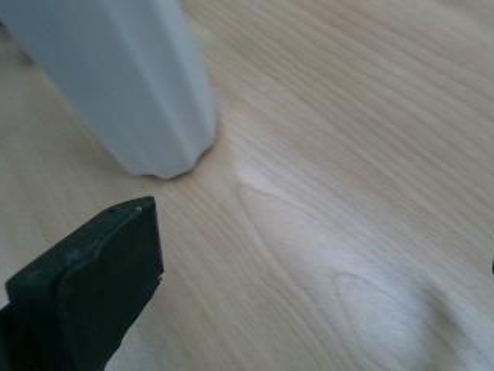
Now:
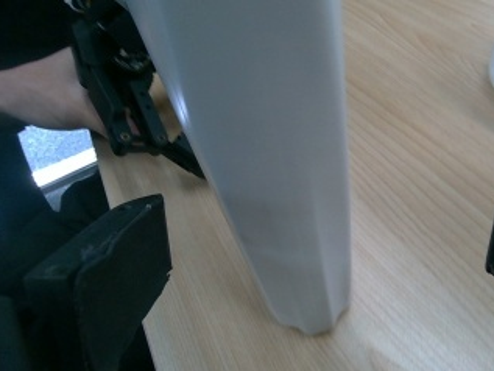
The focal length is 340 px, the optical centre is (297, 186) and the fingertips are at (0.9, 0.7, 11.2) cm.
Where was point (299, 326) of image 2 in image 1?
[153, 172]
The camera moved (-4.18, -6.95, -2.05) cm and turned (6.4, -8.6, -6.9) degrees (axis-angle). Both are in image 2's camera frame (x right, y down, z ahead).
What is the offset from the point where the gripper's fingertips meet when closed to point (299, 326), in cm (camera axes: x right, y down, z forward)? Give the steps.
Same point in image 1: (153, 172)
Lens distortion: small
Corrected for the turn = (153, 172) rotated by (-6.4, 8.6, 6.9) degrees = (210, 196)
Shift in y = 196 - 326 = -130 px
Pixels from centre = 196 - 186 = 10 px
Depth = (focal length · move down - pixels from centre · move ahead) / shift = (340 · (-6.95) - 10 · (-2.05)) / (-130) = (-2363 - (-20.5)) / (-130) = -2342.5 / (-130) = 18.0 cm
Right of the camera = (x - centre x) · depth / focal length = (299 - 297) · 18.0 / 340 = 0.1 cm
Down from the camera = (y - centre y) · depth / focal length = (326 - 186) · 18.0 / 340 = 7.4 cm
From the fingertips = (right, down, depth) - fingertips = (0.1, 7.4, 18.0) - (0.9, 0.7, 11.2) = (-0.8, 6.7, 6.8) cm
Between the fingers? no
